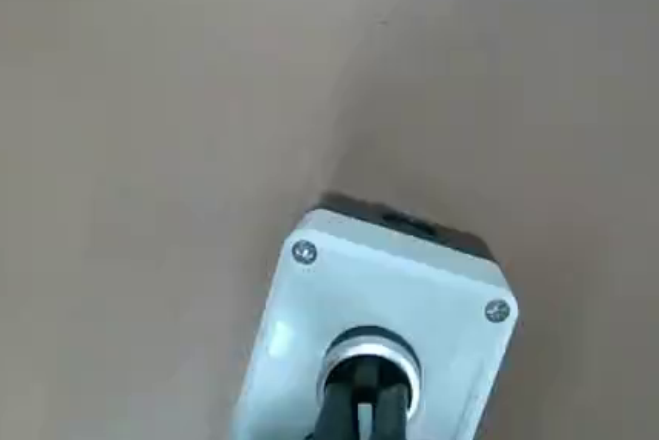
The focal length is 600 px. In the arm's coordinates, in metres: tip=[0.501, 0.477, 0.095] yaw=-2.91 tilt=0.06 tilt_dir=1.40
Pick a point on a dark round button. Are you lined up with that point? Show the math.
Dark round button: at (367, 363)
Going straight down, the gripper lands at: (387, 302)
Gap right in the picture ≈ -0.002 m
Gap up in the picture ≈ 0.011 m, ignoring height (the point only appears below the landing spot because of the viewpoint)
Picture right, in the arm's axes = (cos(yaw), sin(yaw)) = (cos(-2.91), sin(-2.91)) = (-0.973, -0.230)
Picture up, in the arm's axes = (-sin(yaw), cos(yaw)) = (0.230, -0.973)
Move = gap right × picture right + gap up × picture up = -0.002 × (-0.973, -0.230) + 0.011 × (0.230, -0.973) = (0.004, -0.010) m
Target = tip + move = (0.501, 0.477) + (0.004, -0.010) = (0.505, 0.467) m
Distance to move = √(0.004² + (-0.010)²) = 0.011 m
Lined up (within 0.02 m)? 0.011 < 0.02, so yes
